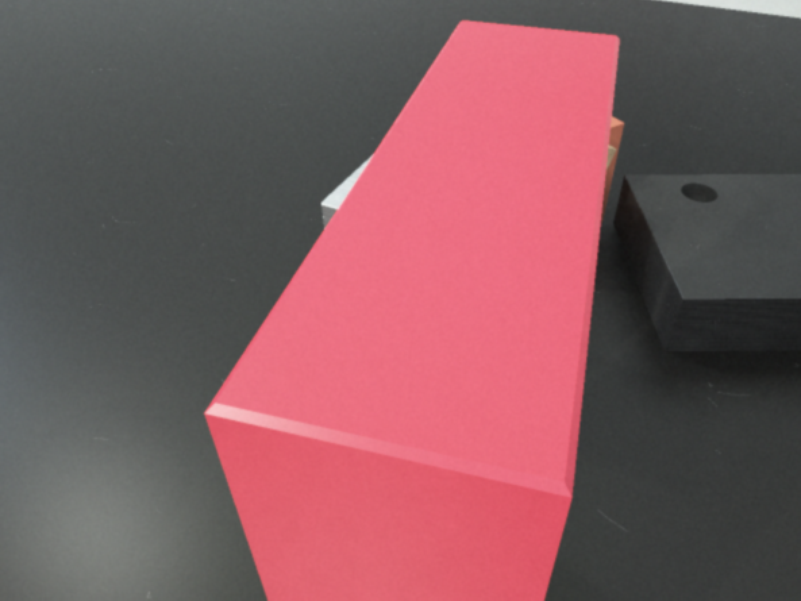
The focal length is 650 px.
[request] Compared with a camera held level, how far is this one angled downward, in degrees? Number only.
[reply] 42
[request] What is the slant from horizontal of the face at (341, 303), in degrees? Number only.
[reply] 0
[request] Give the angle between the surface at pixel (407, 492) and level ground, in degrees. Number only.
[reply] 90
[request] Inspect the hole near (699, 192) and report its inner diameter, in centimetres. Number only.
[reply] 2
